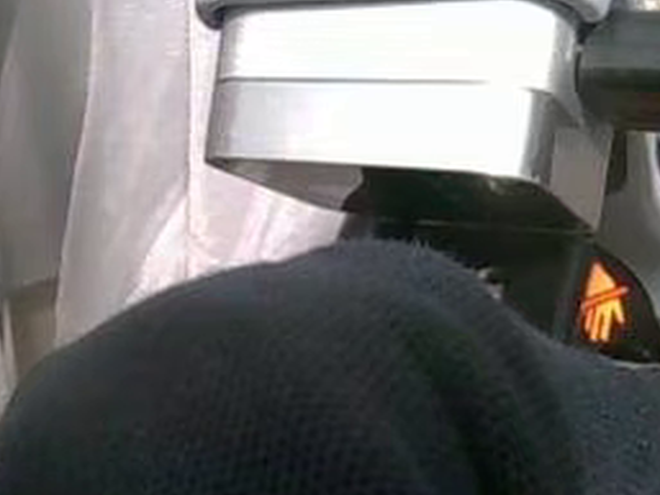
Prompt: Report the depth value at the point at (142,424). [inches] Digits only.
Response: 2.6

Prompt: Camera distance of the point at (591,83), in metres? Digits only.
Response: 0.101

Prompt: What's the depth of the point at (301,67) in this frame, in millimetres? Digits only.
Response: 109

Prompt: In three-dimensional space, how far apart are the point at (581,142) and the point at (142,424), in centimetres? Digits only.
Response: 5.5

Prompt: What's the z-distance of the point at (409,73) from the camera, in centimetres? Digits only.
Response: 10.1

